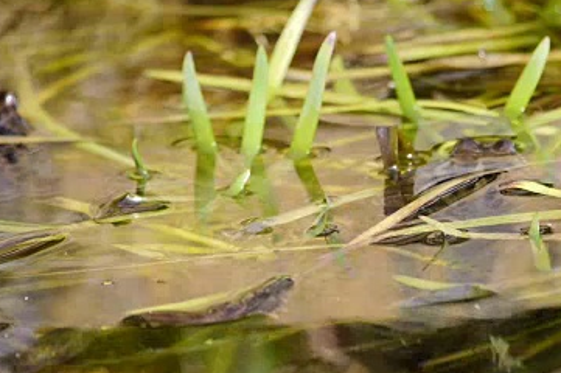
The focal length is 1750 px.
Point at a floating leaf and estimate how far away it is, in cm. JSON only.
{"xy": [216, 306], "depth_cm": 70.4}
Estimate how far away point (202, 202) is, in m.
0.808
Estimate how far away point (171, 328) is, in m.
0.694
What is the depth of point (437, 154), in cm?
84.6
